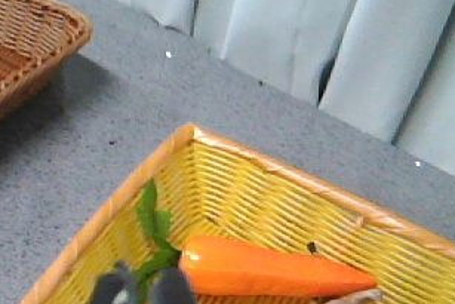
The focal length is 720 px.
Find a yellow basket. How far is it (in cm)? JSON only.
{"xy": [221, 189], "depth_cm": 56.6}
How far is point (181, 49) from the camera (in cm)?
77.3
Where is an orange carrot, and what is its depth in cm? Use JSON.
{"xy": [221, 266], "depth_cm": 49.7}
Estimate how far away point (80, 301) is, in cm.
46.4
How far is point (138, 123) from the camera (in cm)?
67.0
